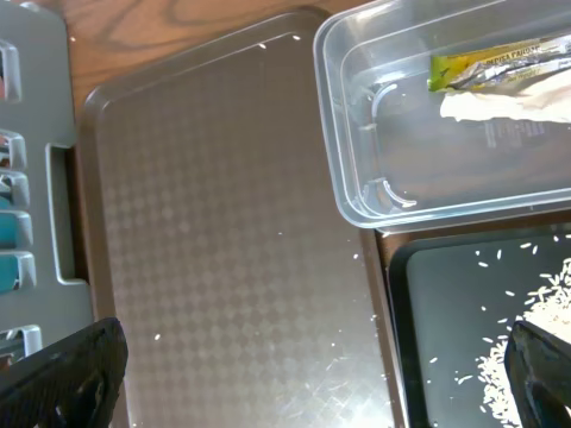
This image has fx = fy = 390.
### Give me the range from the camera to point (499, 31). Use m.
0.268 metres

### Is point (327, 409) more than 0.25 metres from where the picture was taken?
yes

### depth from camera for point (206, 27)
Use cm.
38.9 centimetres

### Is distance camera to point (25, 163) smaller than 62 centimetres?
yes

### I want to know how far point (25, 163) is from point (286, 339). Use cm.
31.1 centimetres

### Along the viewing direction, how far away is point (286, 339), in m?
0.343 metres

